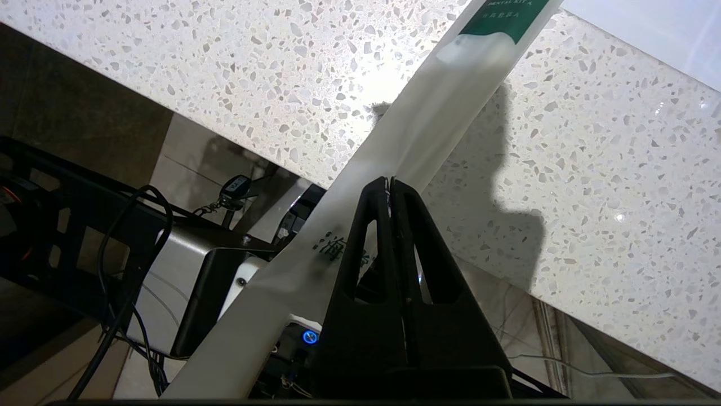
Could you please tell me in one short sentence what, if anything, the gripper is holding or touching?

The gripper appears to be holding a long, translucent white packet with a green end.

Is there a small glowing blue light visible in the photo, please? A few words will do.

Yes, there is.

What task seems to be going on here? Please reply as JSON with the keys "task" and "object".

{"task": "picking up or moving a packet at a counter", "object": "long translucent white packet"}

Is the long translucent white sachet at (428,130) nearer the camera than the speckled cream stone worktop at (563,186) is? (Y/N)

Y

